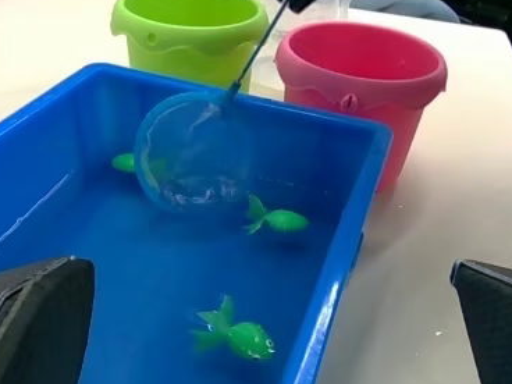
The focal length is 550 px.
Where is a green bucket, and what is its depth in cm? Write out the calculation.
Location: (196, 31)
Endpoints: (113, 12), (255, 44)
Size in pixels = sqrt((255 - 113)^2 + (44 - 12)^2) = 146 px
True size: about 10.1 cm
Depth = focal length * true size / size in pixels = 550 * 10.1 / 146 = 38.0 cm
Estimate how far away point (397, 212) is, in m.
0.380
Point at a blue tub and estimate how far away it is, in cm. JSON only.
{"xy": [32, 191], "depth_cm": 30.8}
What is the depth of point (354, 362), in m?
0.271
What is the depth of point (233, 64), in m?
0.378
